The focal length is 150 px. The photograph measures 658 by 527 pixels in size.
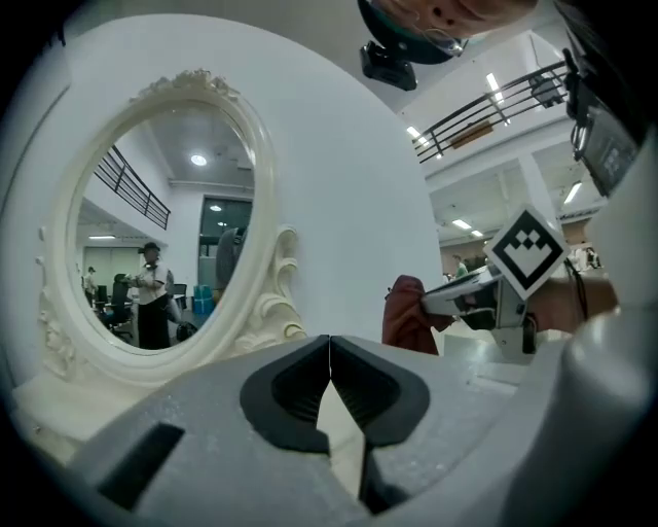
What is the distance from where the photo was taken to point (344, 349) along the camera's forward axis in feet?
0.280

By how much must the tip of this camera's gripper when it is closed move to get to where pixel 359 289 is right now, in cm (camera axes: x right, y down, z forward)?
(7.1, 2.2, 27.1)

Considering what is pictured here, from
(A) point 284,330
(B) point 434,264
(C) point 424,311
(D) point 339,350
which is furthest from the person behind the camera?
(B) point 434,264

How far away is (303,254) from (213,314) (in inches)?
7.78

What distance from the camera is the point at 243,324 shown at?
219mm

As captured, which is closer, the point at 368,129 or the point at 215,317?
the point at 215,317

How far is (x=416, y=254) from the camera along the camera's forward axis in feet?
1.743

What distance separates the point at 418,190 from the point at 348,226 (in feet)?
1.633

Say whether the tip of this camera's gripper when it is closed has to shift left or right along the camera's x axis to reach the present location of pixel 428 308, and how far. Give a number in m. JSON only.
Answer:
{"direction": "right", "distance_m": 0.131}

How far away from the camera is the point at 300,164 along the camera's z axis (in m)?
0.341

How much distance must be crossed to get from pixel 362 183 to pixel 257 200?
31.7cm

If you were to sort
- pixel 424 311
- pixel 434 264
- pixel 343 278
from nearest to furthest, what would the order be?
pixel 424 311 < pixel 343 278 < pixel 434 264

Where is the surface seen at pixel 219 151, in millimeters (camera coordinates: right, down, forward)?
(-235, -234, 258)

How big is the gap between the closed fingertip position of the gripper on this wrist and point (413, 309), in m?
0.148

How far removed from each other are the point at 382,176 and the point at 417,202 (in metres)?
0.227

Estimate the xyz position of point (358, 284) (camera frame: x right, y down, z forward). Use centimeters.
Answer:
(7.6, 6.3, 38.1)

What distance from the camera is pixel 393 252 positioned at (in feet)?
1.518

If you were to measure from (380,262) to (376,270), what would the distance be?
0.028m

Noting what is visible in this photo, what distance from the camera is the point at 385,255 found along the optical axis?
1.449ft

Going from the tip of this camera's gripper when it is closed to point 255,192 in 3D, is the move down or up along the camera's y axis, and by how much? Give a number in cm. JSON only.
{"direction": "up", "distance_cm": 17.4}

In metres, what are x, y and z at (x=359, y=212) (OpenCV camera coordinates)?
(0.087, -0.129, 0.414)

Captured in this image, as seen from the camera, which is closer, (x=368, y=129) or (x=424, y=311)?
(x=424, y=311)

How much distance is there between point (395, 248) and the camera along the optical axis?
470 mm

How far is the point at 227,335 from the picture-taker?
206 mm

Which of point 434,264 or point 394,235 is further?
point 434,264

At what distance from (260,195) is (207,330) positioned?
245 mm

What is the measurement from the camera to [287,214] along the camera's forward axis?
312 mm
